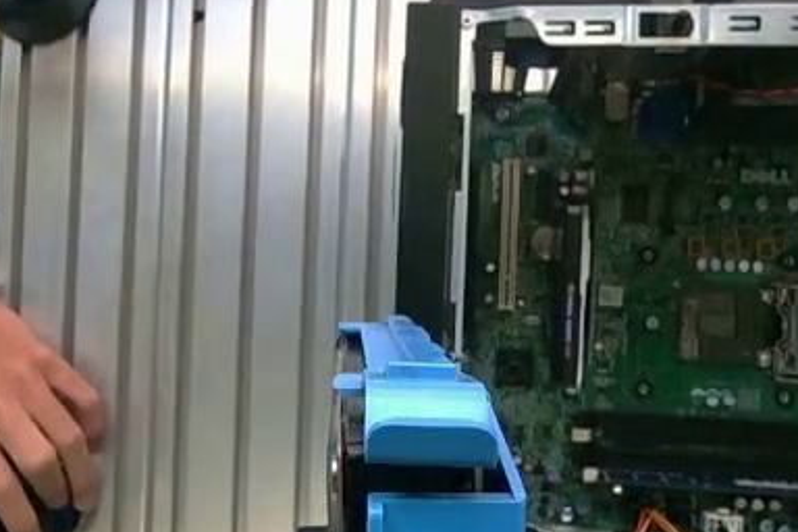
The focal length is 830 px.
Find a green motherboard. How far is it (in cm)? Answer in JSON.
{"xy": [684, 310], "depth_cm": 45.7}
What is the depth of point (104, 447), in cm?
53.4
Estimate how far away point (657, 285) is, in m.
0.461
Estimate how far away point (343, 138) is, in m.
0.515
